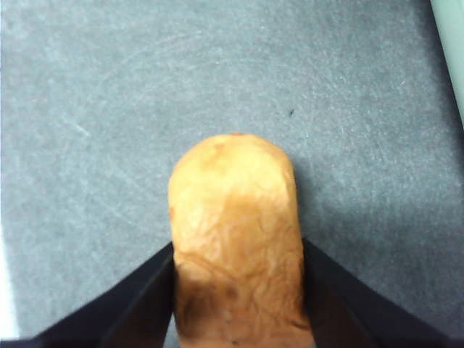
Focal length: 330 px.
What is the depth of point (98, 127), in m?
0.155
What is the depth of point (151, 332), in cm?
9.2
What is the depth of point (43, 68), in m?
0.156
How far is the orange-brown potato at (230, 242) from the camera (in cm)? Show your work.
Actual size ≈ 4.0 cm
Edge pixels: (173, 246), (301, 238)
Size in pixels = √((301 - 173)² + (246 - 238)²) = 128 px
Depth = focal length × actual size / size in pixels = 330 × 4.0 / 128 = 10.3 cm
